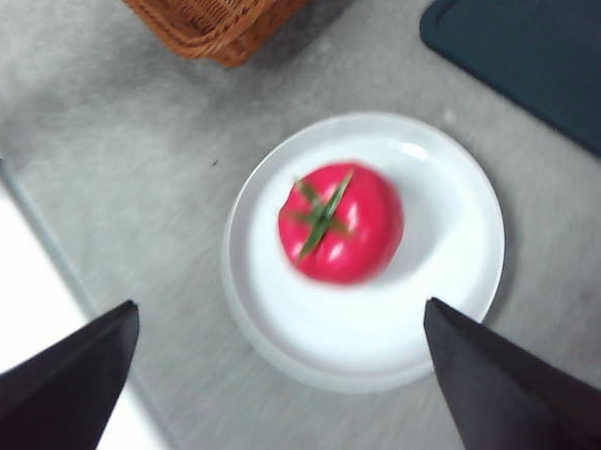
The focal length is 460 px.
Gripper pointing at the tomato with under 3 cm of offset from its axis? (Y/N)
N

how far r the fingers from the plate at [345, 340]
19.6 cm

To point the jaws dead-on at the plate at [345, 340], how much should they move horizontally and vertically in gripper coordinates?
4.2 cm to the right; 12.3 cm down

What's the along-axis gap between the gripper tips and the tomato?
15.1 cm

